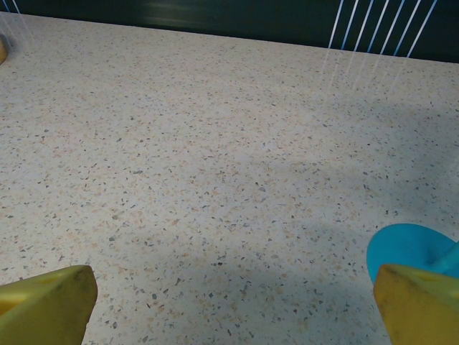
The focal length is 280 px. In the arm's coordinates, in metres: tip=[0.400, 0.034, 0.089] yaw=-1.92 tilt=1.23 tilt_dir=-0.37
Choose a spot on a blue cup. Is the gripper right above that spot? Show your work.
Blue cup: at (405, 248)
Going straight down, the gripper lands at: (227, 342)
Error right in the image ≈ 0.119 m
Error up in the image ≈ 0.055 m
Image right, in the arm's axes = (cos(yaw), sin(yaw)) = (cos(-1.92), sin(-1.92)) = (-0.342, -0.940)
Image up, in the arm's axes = (-sin(yaw), cos(yaw)) = (0.940, -0.342)
Move = error right × image right + error up × image up = 0.119 × (-0.342, -0.940) + 0.055 × (0.940, -0.342) = (0.011, -0.131) m
Target = tip + move = (0.400, 0.034) + (0.011, -0.131) = (0.411, -0.097) m
Length of the move = √(0.011² + (-0.131)²) = 0.131 m
Lined up (within 0.02 m)? 0.131 ≥ 0.02, so no
